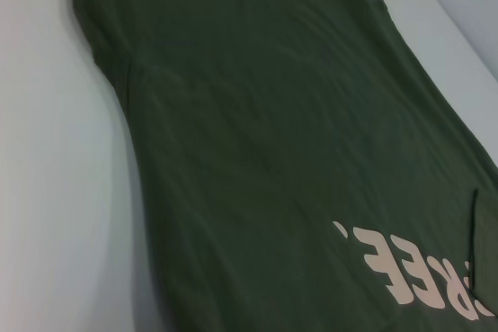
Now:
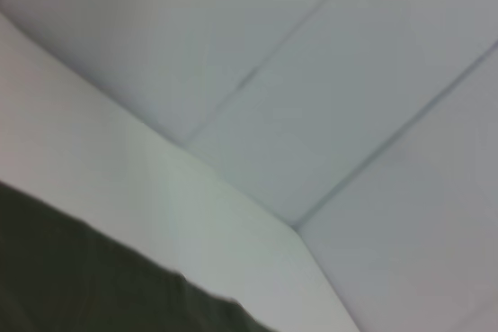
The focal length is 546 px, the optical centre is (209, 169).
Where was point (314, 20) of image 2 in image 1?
out of view
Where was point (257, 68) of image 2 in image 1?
out of view
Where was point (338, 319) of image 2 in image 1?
[460, 49]
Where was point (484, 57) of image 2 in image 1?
out of view
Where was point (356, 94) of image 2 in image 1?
out of view
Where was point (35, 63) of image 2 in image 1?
out of view
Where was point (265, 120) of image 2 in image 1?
out of view
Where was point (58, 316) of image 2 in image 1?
out of view
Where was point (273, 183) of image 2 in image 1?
out of view
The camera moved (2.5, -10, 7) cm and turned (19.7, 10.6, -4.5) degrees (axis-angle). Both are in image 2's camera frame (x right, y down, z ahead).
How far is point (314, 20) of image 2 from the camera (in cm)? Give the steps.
Match in image 1: out of view, so can't triangulate
Estimated depth ≈ 95.2 cm
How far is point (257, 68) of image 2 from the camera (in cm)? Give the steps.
Match in image 1: out of view, so can't triangulate
Estimated depth ≈ 97.5 cm
